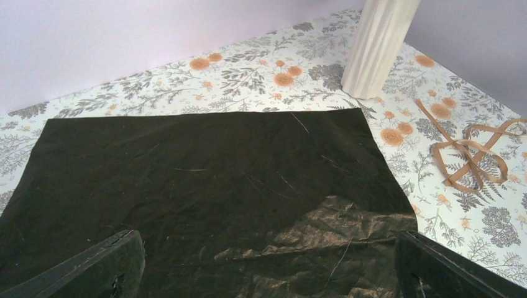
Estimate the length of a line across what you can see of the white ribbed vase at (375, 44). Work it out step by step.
Real span: about 7.6 cm
Edges: (355, 36), (397, 53)
Span in pixels = sqrt((397 - 355)^2 + (53 - 36)^2) = 45 px
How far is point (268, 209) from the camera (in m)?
0.383
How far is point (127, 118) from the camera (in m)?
0.462
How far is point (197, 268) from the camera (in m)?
0.330
